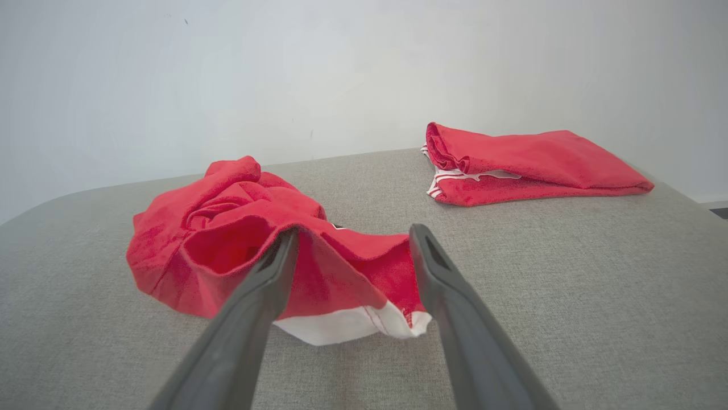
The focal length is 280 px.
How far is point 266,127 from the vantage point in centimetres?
60.8

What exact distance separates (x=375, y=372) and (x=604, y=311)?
15.8cm

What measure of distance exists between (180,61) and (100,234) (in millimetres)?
402

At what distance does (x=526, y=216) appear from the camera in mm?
264

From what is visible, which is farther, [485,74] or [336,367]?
[485,74]

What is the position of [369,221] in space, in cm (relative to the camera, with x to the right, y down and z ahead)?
(0.5, -0.5, 28.4)

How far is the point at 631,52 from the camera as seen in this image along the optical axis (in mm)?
488

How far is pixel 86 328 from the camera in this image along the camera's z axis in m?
0.224

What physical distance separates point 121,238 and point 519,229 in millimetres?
432

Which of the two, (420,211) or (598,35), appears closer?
(420,211)

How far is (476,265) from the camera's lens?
0.223 meters

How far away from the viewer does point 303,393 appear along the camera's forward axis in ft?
0.542

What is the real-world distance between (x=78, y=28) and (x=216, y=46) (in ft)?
0.966

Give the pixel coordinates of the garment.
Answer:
(227,238)

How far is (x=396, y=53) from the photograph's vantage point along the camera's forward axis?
519mm

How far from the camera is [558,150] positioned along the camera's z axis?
302 millimetres

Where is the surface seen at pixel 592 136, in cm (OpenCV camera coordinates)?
(48.5, -18.8, 57.5)

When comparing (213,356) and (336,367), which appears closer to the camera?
(213,356)
